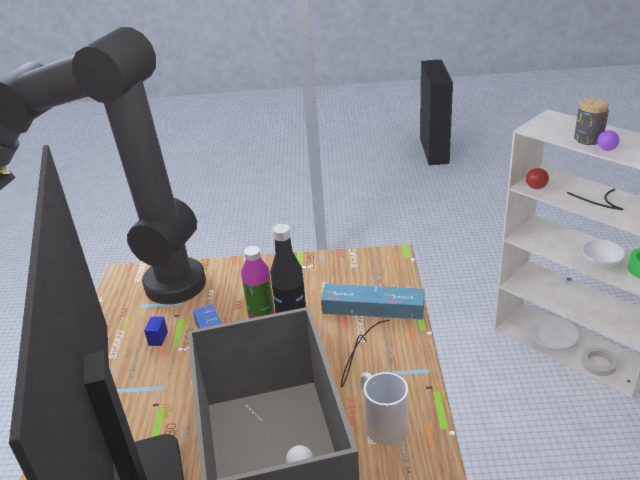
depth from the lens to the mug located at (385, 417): 1.04 meters
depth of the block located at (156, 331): 1.29 meters
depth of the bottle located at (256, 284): 1.29 meters
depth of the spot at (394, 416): 1.04 meters
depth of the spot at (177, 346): 1.31 meters
